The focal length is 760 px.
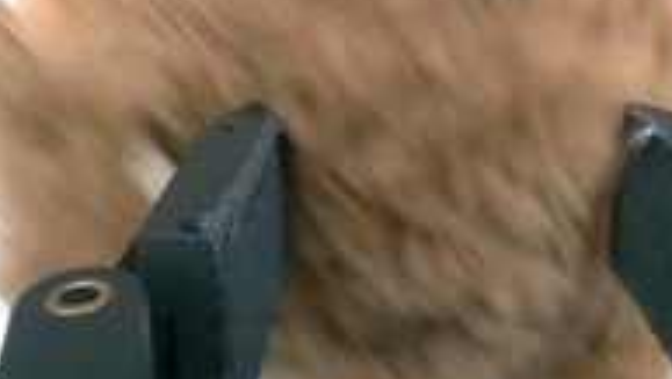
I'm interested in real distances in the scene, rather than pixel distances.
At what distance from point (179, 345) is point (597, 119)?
0.183 feet

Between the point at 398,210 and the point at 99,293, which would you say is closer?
the point at 99,293

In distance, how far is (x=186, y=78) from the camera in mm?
97

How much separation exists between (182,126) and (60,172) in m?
0.018

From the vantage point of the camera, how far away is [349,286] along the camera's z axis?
101 mm

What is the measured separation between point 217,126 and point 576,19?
0.046 metres

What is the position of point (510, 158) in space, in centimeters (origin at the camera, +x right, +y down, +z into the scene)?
(2.2, -0.4, 9.2)

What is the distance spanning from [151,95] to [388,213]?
0.111 ft

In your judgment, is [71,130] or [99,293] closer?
[99,293]

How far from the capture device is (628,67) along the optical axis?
0.092m

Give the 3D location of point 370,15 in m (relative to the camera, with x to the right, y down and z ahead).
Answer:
(0.004, -0.022, 0.092)

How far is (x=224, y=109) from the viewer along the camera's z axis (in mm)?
97

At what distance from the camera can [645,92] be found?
94mm

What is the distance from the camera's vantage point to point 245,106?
9.7cm

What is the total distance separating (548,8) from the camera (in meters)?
0.090

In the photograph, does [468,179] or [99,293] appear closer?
[99,293]

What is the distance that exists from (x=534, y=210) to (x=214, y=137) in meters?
0.040

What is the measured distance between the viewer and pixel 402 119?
0.093 metres

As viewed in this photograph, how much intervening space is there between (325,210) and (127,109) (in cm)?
2.8

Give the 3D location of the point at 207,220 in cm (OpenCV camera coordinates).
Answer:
(-1.2, 0.3, 7.3)

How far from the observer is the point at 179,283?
0.071 metres
